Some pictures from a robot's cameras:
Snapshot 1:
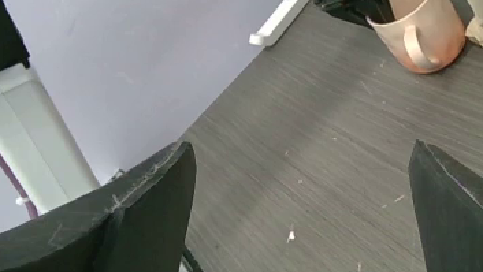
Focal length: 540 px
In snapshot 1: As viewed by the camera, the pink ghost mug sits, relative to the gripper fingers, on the right.
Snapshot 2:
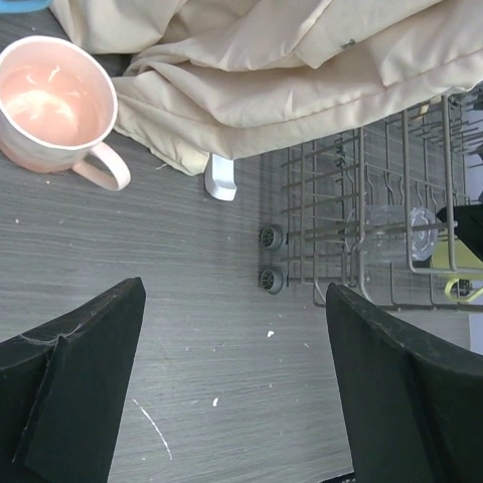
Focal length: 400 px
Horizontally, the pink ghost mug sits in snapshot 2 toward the left.
